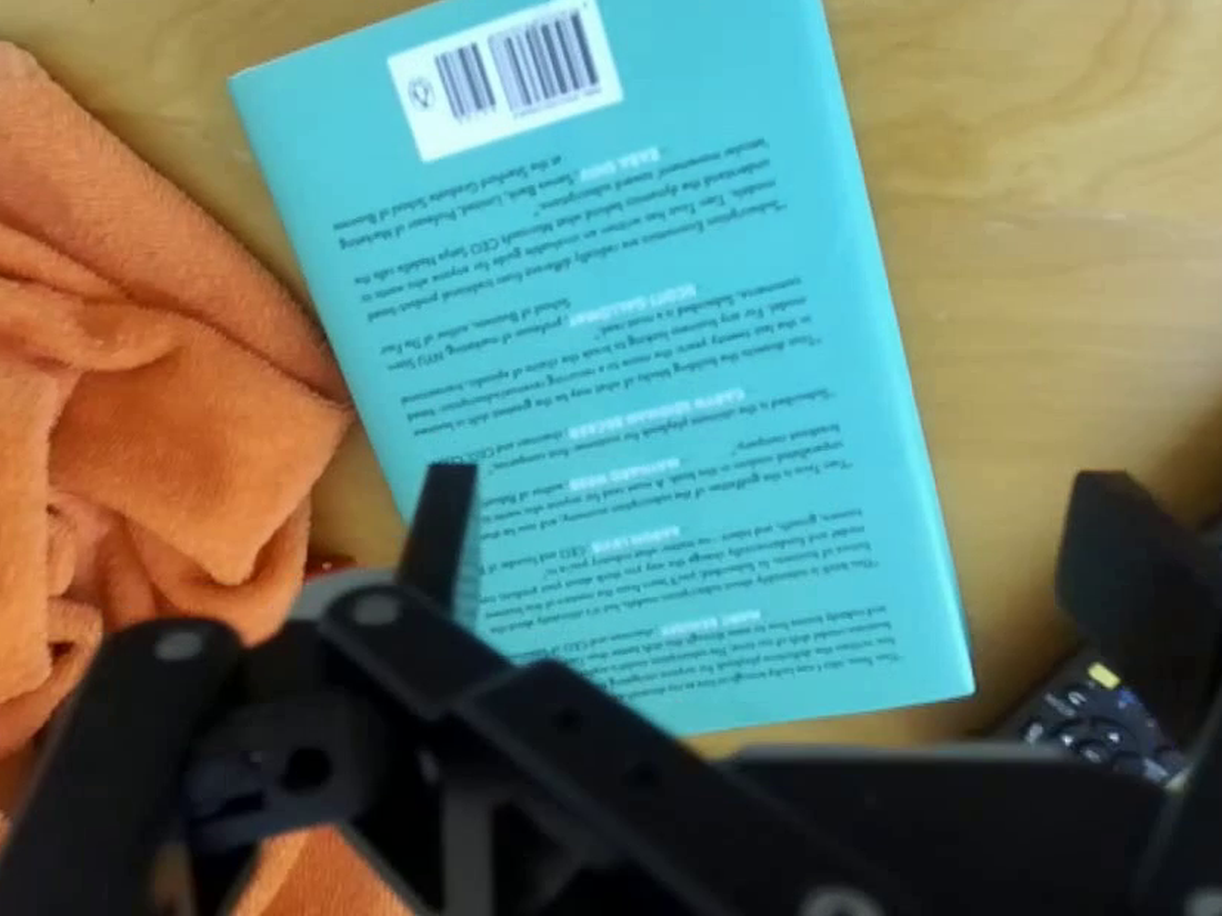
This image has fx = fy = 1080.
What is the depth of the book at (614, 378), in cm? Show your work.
True size ~ 15.7 cm
Edges: (380, 463), (886, 280)
Size in the image = sqrt((886 - 380)**2 + (463 - 280)**2) = 538 px
Distance = focal length * true size / size in the image = 1080 * 15.7 / 538 = 31.5 cm
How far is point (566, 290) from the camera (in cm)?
30.2
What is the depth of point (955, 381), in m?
0.32
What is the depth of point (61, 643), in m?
0.34
